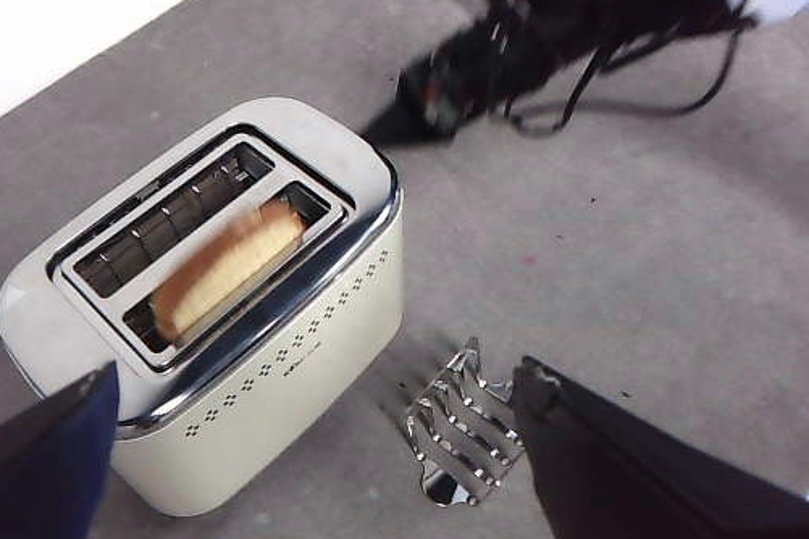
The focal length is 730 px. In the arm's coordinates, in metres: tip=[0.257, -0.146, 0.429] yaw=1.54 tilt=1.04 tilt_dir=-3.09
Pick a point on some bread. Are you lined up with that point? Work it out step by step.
Bread: pixel (267, 231)
Where the gripper would land if it went straight down: below the image
Offset right in the image ≈ -0.059 m
Offset up in the image ≈ 0.214 m
Image right, in the arm's axes = (cos(yaw), sin(yaw)) = (cos(1.54), sin(1.54)) = (0.031, 1.000)
Image up, in the arm's axes = (-sin(yaw), cos(yaw)) = (-1.000, 0.031)
Move = offset right × image right + offset up × image up = -0.059 × (0.031, 1.000) + 0.214 × (-1.000, 0.031) = (-0.216, -0.052) m
Target = tip + move = (0.257, -0.146) + (-0.216, -0.052) = (0.041, -0.198) m
Distance to move = √((-0.216)² + (-0.052)²) = 0.222 m
Lined up (within 0.02 m)? 0.222 ≥ 0.02, so no
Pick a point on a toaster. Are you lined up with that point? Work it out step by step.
Toaster: pixel (213, 404)
Where the gripper would land if it went straight down: below the image
Offset right in the image ≈ -0.094 m
Offset up in the image ≈ 0.126 m
Image right, in the arm's axes = (cos(yaw), sin(yaw)) = (cos(1.54), sin(1.54)) = (0.031, 1.000)
Image up, in the arm's axes = (-sin(yaw), cos(yaw)) = (-1.000, 0.031)
Move = offset right × image right + offset up × image up = -0.094 × (0.031, 1.000) + 0.126 × (-1.000, 0.031) = (-0.129, -0.090) m
Target = tip + move = (0.257, -0.146) + (-0.129, -0.090) = (0.128, -0.236) m
Distance to move = √((-0.129)² + (-0.090)²) = 0.157 m
Lined up (within 0.02 m)? 0.157 ≥ 0.02, so no
